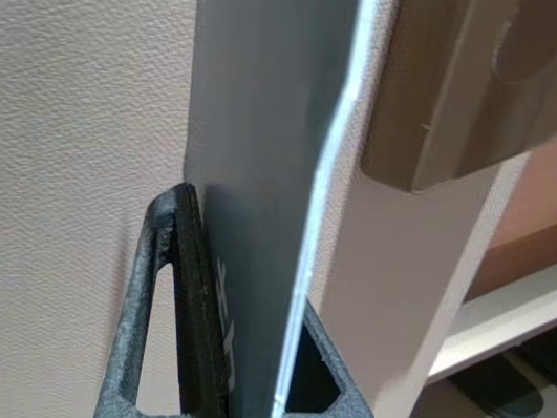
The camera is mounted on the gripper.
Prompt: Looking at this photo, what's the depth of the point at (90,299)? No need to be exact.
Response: 8 in.

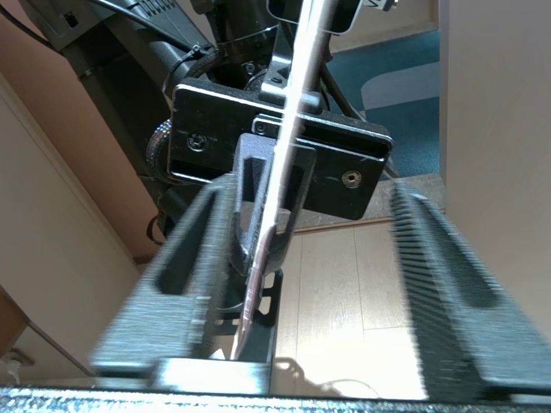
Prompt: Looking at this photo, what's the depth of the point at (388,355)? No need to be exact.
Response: 39 in.

